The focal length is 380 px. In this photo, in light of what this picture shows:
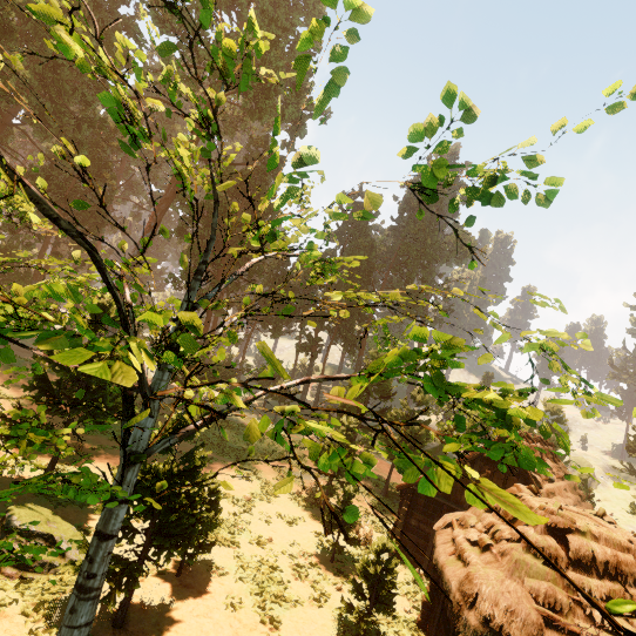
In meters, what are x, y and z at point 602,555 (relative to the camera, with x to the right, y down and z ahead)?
(7.57, 6.33, 9.57)

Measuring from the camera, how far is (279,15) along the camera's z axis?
36780 millimetres

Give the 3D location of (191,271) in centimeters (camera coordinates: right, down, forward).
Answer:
(-1152, -419, 3489)

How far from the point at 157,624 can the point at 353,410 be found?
2469cm

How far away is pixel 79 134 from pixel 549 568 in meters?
44.3

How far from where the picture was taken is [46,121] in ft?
105

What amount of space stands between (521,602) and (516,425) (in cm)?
685

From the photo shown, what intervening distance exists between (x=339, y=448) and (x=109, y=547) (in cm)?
459

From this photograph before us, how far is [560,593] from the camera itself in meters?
9.03

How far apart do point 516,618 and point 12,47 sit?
4313cm

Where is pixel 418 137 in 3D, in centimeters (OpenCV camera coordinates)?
(113, -201, 424)

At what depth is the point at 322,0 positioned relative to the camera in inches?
124

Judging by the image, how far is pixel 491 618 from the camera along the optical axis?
860cm

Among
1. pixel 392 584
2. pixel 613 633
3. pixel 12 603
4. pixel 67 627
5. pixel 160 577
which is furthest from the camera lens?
pixel 160 577

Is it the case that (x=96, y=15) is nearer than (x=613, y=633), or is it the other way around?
(x=613, y=633)

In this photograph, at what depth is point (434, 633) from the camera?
12.5m

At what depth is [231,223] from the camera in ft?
121

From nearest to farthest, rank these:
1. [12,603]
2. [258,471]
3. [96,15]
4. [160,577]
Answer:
1. [12,603]
2. [160,577]
3. [258,471]
4. [96,15]

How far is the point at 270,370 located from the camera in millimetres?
10289

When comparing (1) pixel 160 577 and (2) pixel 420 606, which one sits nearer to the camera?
(1) pixel 160 577

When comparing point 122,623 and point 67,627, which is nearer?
point 67,627

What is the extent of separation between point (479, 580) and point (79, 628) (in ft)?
29.3

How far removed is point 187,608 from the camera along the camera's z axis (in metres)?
11.9
